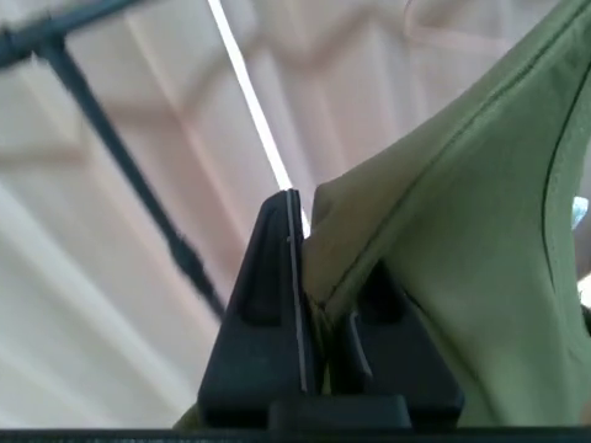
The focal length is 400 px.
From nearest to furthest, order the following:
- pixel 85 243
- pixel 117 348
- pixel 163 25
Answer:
pixel 163 25, pixel 85 243, pixel 117 348

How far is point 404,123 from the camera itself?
659 millimetres

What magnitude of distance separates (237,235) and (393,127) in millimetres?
340

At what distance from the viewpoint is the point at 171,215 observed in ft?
2.189

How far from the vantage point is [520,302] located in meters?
0.138

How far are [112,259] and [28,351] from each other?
279 millimetres

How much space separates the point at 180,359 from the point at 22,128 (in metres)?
0.573

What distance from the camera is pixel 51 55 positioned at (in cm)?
34.0

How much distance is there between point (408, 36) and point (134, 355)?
0.783 metres

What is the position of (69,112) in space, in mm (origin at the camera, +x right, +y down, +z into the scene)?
(-327, -158, 567)

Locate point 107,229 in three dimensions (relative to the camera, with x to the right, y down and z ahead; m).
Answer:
(-0.319, 0.013, 0.671)

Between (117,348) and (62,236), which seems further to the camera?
(117,348)

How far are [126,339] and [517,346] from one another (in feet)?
2.634

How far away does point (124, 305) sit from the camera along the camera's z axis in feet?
2.431

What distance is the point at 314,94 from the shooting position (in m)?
0.606

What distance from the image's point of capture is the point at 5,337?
0.724 metres

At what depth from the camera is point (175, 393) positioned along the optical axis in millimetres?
959

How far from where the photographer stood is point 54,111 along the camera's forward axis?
55.4 cm

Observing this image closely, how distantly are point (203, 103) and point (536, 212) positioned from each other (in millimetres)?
526

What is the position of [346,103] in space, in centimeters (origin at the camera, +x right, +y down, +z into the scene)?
(7.7, -18.1, 62.4)

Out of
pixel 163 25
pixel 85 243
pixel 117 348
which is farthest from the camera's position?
pixel 117 348

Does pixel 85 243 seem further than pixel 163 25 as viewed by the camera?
Yes
